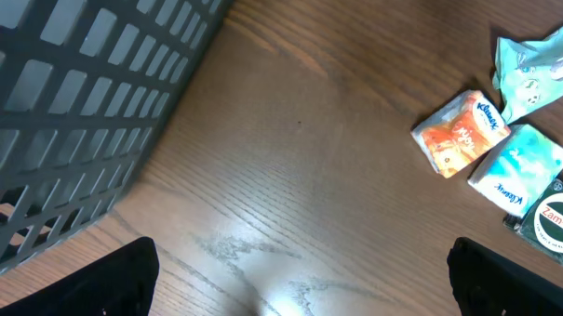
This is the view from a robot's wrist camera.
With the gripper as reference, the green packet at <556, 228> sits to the right.
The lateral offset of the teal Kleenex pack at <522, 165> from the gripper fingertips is 203 mm to the right.
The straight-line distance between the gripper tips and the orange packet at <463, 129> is 237 mm.
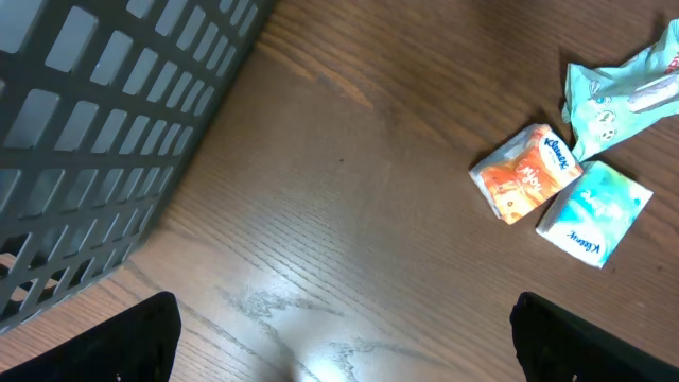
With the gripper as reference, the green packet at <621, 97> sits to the right.
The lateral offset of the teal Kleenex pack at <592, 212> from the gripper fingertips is 200 mm to the right.
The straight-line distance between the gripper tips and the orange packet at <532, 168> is 238 mm.
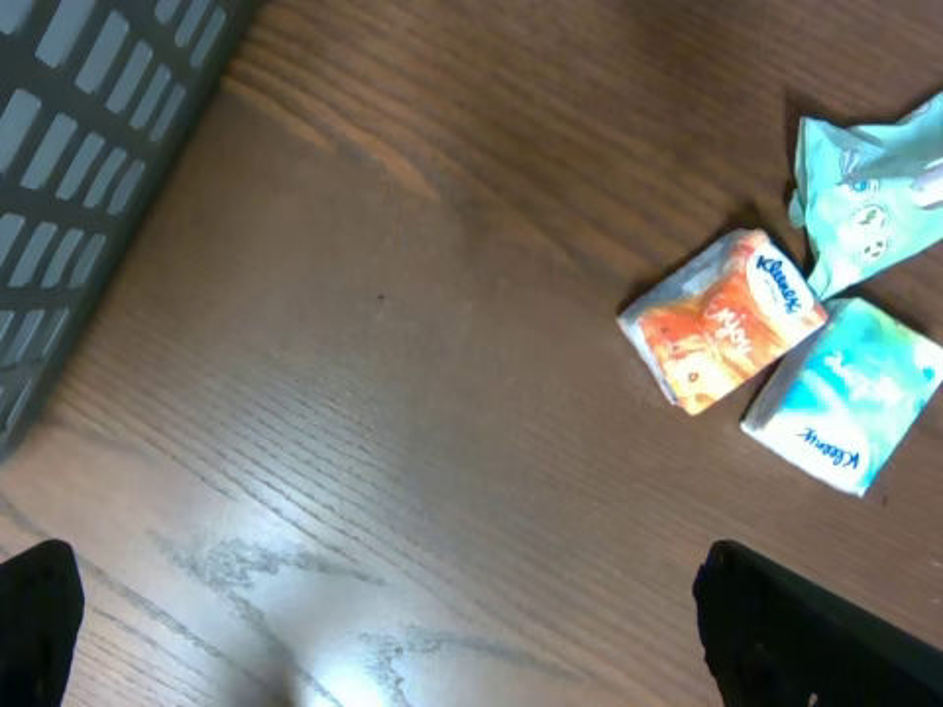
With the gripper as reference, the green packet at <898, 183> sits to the right.
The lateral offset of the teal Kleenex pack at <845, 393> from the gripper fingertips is 200 mm to the right.
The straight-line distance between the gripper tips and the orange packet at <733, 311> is 238 mm.
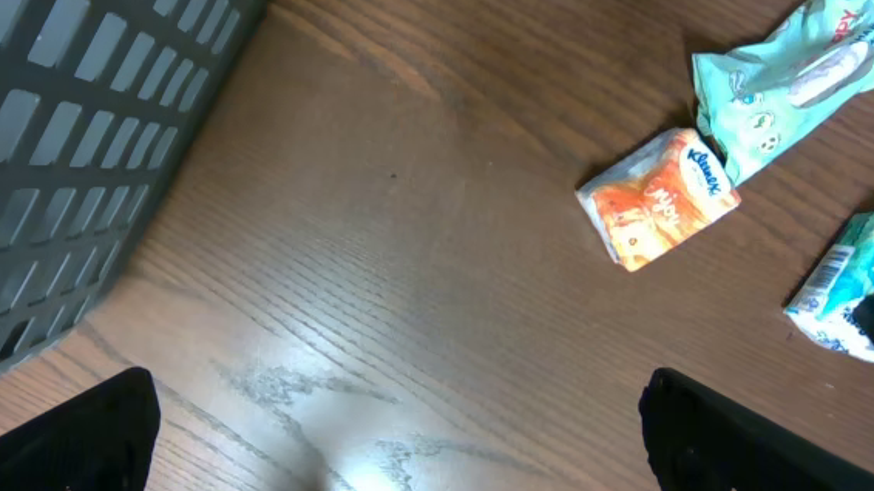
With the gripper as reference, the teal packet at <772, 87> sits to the right.
